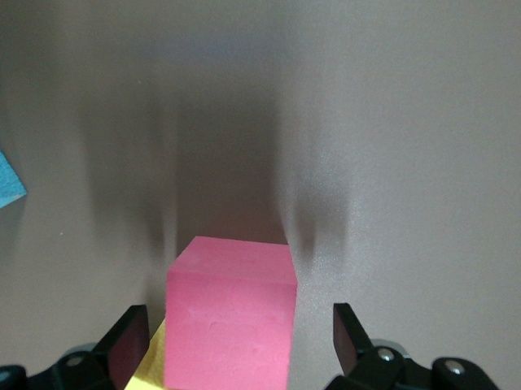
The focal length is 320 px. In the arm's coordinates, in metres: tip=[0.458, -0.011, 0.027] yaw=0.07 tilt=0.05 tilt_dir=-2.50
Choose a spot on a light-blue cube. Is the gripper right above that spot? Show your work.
Light-blue cube: at (10, 179)
Going straight down, the gripper lands at: (241, 310)
Offset right in the picture ~ -0.145 m
Offset up in the picture ~ 0.066 m
Picture right, in the arm's axes = (cos(yaw), sin(yaw)) = (cos(0.07), sin(0.07)) = (0.998, 0.070)
Picture up, in the arm's axes = (-sin(yaw), cos(yaw)) = (-0.070, 0.998)
Move = offset right * picture right + offset up * picture up = -0.145 * (0.998, 0.070) + 0.066 * (-0.070, 0.998) = (-0.149, 0.056) m
Target = tip + move = (0.458, -0.011) + (-0.149, 0.056) = (0.309, 0.045) m
Length of the move = sqrt((-0.149)**2 + 0.056**2) = 0.159 m
Lined up (within 0.02 m)? 0.159 >= 0.02, so no
